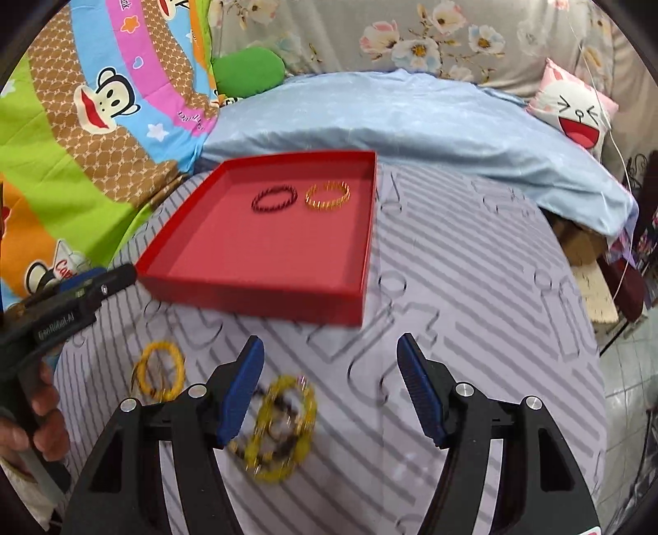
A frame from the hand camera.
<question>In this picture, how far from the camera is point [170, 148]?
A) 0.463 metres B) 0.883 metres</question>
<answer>A) 0.463 metres</answer>
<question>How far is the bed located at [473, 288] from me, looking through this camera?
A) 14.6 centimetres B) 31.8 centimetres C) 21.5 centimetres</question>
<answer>C) 21.5 centimetres</answer>
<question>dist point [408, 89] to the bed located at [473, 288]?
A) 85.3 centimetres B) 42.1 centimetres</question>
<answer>A) 85.3 centimetres</answer>
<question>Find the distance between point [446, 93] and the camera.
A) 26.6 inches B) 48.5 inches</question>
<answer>A) 26.6 inches</answer>
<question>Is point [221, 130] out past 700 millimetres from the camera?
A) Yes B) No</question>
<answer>B) No</answer>
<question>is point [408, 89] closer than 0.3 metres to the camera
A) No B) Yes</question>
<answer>A) No</answer>
